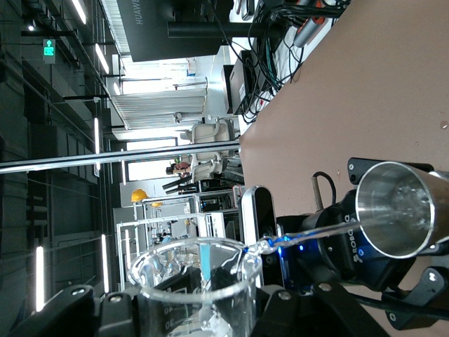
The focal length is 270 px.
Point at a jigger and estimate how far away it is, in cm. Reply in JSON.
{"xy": [397, 211], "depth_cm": 16.2}
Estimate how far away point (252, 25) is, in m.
0.764
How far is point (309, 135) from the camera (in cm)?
68.5
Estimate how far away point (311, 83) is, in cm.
64.9
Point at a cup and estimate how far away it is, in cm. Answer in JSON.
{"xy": [197, 280], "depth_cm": 13.1}
